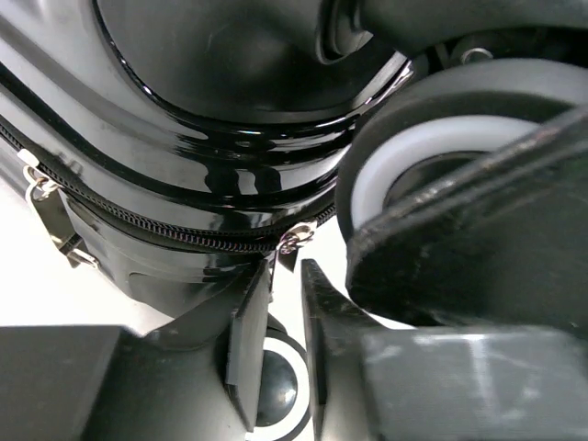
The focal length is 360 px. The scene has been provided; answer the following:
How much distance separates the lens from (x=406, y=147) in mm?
64

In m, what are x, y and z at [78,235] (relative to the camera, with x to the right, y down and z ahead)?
(-0.095, 0.004, 0.154)

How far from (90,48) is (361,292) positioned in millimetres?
82

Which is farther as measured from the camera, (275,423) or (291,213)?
(275,423)

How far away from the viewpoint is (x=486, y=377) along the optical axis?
3.1 centimetres

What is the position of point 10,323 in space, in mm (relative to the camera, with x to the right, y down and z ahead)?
(-150, 51, 186)

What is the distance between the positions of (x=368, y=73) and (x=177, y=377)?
85 millimetres

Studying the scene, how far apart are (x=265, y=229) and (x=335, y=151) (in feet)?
0.118

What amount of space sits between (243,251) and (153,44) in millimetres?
72

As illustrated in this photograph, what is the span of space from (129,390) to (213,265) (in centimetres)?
9.5

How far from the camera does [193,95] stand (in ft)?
0.291

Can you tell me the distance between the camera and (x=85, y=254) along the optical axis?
16.7 cm

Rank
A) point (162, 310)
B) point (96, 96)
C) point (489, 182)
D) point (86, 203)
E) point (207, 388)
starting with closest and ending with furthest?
1. point (489, 182)
2. point (207, 388)
3. point (96, 96)
4. point (86, 203)
5. point (162, 310)

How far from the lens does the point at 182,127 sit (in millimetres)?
95

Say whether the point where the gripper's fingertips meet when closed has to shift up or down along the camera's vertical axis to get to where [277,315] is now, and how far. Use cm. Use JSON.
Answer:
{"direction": "down", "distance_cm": 4.2}

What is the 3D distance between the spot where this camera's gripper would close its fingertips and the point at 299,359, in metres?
0.091

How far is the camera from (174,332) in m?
0.074

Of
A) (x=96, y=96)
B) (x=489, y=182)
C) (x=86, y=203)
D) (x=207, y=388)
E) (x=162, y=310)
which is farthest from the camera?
(x=162, y=310)

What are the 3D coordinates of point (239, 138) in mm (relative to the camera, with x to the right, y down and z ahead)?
(-16, -24, 99)

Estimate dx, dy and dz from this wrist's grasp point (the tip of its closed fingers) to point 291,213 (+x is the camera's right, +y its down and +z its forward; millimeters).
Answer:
(4, -20, -25)

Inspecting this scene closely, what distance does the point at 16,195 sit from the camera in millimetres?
215

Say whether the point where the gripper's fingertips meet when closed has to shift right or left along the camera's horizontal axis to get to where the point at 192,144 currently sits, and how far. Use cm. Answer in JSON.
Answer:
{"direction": "left", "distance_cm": 2.3}

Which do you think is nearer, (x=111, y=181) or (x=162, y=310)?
(x=111, y=181)

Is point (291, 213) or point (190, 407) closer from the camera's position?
point (190, 407)

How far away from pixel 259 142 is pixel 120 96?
1.45 inches

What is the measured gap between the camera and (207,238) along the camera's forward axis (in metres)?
0.123

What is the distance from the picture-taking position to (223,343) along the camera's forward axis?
0.080 meters
